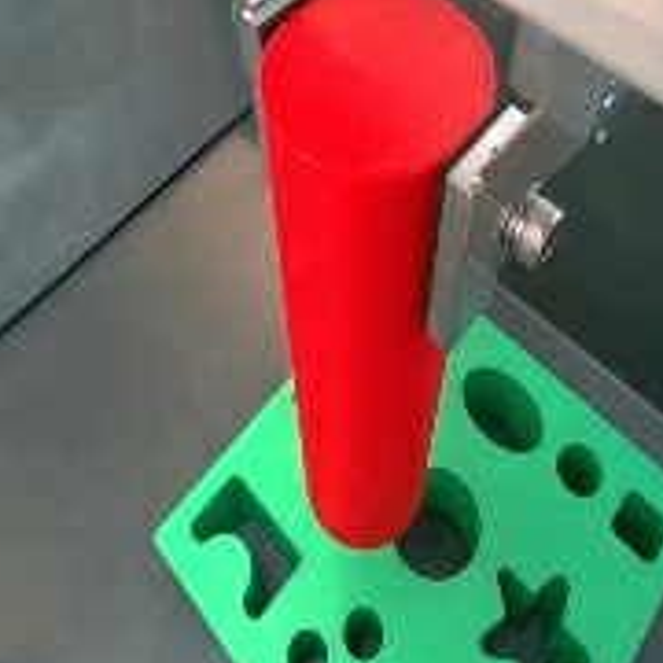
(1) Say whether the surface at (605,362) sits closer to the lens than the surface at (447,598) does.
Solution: No.
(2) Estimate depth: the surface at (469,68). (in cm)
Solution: 12.2 cm.
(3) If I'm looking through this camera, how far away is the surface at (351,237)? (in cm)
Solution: 12.0 cm.
